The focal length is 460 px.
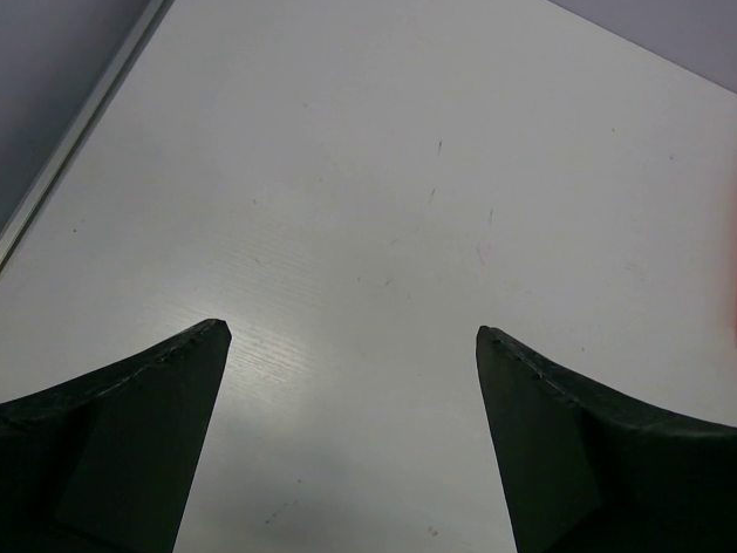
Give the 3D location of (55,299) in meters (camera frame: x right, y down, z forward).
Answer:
(-0.243, 0.018, 0.353)

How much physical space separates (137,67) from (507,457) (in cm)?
45.7

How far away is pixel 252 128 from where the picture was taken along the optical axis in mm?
429

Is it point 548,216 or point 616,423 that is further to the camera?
point 548,216

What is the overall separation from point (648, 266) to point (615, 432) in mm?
504

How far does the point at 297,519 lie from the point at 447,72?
0.457 meters

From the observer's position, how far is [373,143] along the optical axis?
1.490 ft

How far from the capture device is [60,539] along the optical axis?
74 millimetres

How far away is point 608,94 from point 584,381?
564mm

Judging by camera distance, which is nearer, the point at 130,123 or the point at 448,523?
the point at 448,523

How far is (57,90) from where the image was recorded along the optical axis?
0.396m

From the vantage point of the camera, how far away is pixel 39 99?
38.3 cm

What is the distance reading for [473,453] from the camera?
39.6 cm

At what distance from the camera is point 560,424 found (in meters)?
0.084

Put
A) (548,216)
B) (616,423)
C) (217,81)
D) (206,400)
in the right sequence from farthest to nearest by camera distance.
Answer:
(548,216) → (217,81) → (206,400) → (616,423)

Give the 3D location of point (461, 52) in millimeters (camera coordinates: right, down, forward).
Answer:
(103, -249, 511)

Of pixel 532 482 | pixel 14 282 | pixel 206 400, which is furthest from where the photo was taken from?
pixel 14 282

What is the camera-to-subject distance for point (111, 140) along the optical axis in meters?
0.396

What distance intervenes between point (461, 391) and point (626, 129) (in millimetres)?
375

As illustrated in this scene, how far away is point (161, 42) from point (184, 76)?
41mm

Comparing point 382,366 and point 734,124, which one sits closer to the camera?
point 382,366

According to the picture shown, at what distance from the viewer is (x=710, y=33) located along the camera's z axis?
0.549 m

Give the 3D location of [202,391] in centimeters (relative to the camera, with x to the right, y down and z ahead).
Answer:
(-4.7, 3.3, 12.9)
